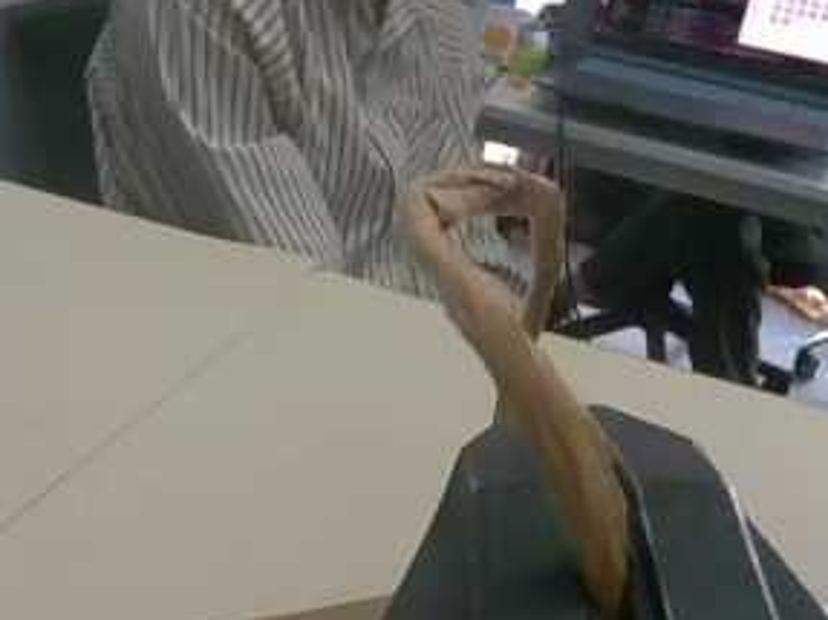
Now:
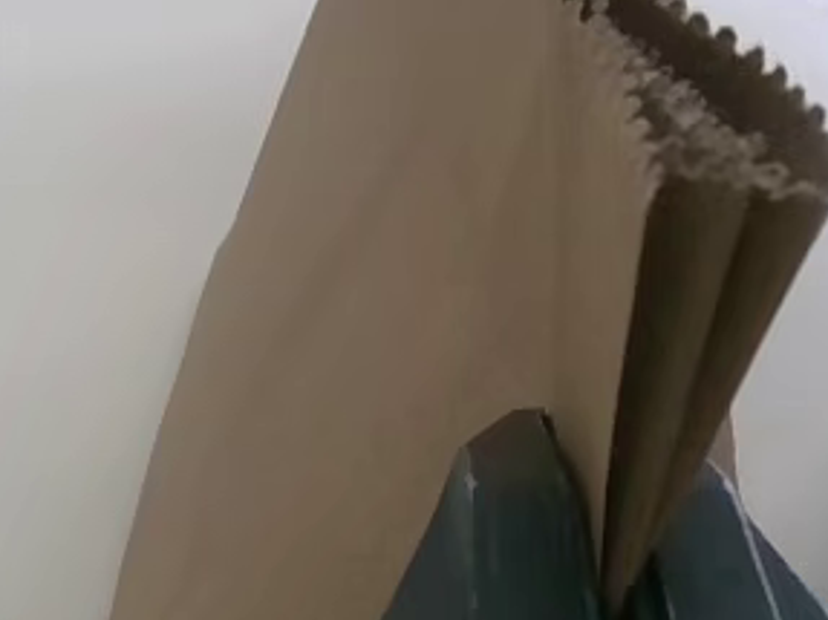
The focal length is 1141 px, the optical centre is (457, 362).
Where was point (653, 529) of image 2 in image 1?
on the gripper
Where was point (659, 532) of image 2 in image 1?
on the gripper
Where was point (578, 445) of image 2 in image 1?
on the gripper
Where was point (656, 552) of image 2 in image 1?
on the gripper
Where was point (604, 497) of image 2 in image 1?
on the gripper
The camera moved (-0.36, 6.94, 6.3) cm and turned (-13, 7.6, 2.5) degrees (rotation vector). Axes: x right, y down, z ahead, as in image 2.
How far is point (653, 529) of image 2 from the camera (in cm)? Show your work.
In image 1: it moves with the camera, so can't triangulate
Estimated depth ~ 6.9 cm
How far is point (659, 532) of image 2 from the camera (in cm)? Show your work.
In image 1: it moves with the camera, so can't triangulate
Estimated depth ~ 6.9 cm
